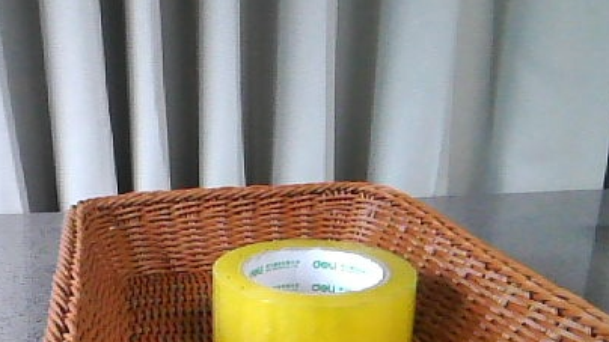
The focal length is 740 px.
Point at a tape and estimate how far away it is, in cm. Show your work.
Location: (314, 314)
Opposite edges: (213, 317), (412, 317)
Apparent span = 412 − 213 = 199 px
True span ≈ 10.4 cm
Distance from the camera = focal length × true span ÷ apparent span = 740 × 10.4 ÷ 199 = 38.7 cm
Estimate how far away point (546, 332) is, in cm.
34.8
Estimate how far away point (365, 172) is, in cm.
79.9
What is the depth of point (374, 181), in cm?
79.7
